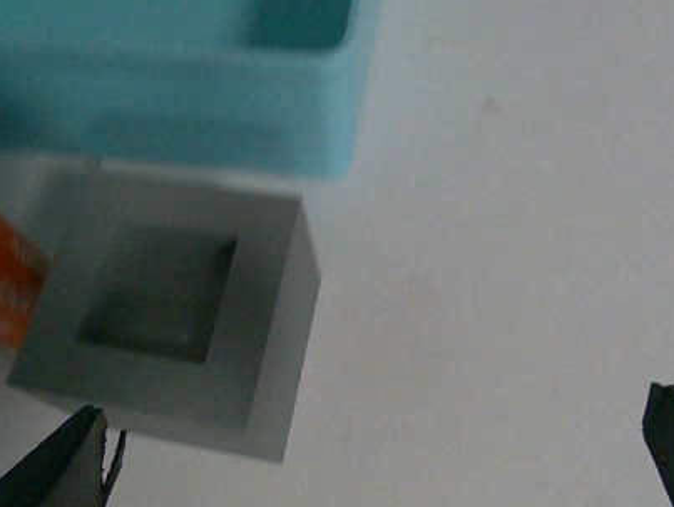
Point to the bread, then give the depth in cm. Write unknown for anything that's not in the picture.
unknown
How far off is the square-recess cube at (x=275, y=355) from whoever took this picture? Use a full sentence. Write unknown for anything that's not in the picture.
The square-recess cube at (x=275, y=355) has a depth from the camera of 24.2 cm.
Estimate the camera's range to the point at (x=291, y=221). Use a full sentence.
The picture puts the point at (x=291, y=221) at a depth of 24.3 cm.
